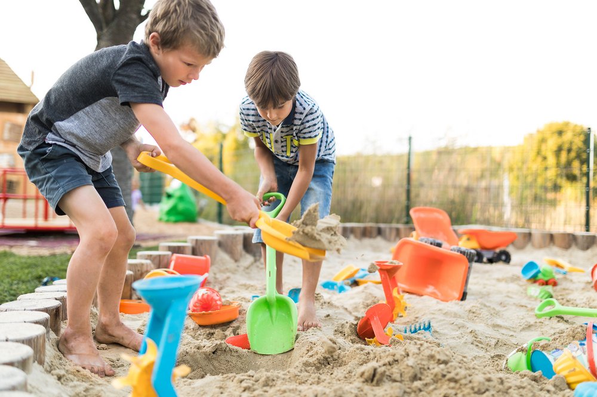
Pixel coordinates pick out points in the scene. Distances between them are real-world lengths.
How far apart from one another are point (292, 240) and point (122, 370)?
32.7 inches

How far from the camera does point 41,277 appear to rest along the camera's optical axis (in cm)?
309

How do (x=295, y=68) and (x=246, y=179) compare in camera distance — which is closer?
(x=295, y=68)

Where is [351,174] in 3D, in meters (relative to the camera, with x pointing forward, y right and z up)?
(6.65, 0.73, 0.32)

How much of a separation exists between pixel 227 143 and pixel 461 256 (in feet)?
37.9

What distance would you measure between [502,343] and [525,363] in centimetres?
52

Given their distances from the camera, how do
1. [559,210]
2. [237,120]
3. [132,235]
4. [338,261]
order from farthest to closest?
[237,120]
[559,210]
[338,261]
[132,235]

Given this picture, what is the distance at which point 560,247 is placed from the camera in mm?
5066

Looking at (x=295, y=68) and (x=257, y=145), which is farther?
(x=257, y=145)

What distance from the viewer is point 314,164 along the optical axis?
230 centimetres

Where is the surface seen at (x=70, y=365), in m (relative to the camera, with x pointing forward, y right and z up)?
(1.54, -0.72, -0.53)

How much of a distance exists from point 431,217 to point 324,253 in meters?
2.91

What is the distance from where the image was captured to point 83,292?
1.59 m

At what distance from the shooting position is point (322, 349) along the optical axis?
5.20 ft

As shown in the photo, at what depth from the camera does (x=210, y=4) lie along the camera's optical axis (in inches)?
63.2

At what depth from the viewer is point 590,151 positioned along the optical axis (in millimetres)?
5594

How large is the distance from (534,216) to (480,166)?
0.89 metres

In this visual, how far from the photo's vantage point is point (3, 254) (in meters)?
4.07

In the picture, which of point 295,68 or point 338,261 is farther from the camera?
point 338,261

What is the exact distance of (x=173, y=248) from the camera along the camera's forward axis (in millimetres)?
3605

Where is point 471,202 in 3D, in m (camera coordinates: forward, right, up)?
(6.20, 2.20, -0.06)

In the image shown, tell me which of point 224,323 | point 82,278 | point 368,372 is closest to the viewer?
point 368,372

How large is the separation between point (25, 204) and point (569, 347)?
698 centimetres
